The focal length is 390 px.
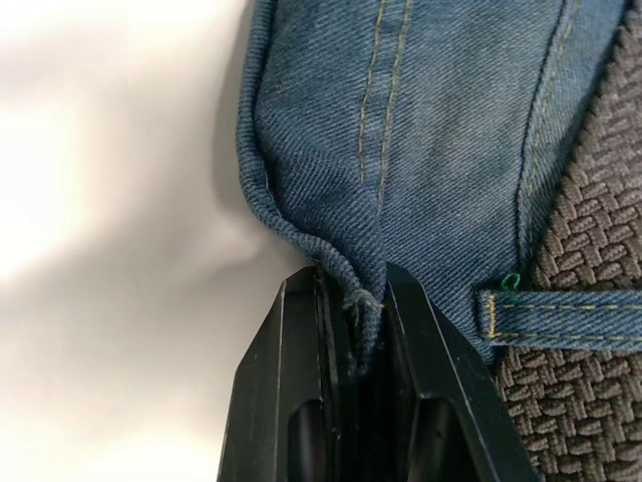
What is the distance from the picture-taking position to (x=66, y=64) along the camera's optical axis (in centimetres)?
8.9

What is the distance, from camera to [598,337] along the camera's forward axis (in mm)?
88

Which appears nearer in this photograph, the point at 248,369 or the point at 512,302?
the point at 248,369

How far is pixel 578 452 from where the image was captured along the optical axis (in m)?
0.08

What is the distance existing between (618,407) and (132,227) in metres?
0.12

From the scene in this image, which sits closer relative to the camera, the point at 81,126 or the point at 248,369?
the point at 248,369

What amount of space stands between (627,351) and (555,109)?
62mm

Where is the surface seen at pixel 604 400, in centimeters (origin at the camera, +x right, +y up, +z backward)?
(6.2, -3.5, -8.5)

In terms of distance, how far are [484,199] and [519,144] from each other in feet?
0.06

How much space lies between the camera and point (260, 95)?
0.280 ft

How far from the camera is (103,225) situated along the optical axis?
9.4 cm

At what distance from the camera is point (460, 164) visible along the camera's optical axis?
0.10m

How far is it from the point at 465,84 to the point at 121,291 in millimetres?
99

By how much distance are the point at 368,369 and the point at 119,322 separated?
2.53 inches

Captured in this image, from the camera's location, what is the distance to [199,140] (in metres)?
0.09

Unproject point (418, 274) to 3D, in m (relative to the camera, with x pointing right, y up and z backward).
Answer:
(0.024, -0.009, -0.096)

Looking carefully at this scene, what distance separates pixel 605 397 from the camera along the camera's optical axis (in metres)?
0.09

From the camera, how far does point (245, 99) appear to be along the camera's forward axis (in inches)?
3.47

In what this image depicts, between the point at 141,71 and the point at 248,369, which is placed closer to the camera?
the point at 248,369

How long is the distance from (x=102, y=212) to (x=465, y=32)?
0.10m

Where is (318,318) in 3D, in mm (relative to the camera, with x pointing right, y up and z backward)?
(0, -14, -66)
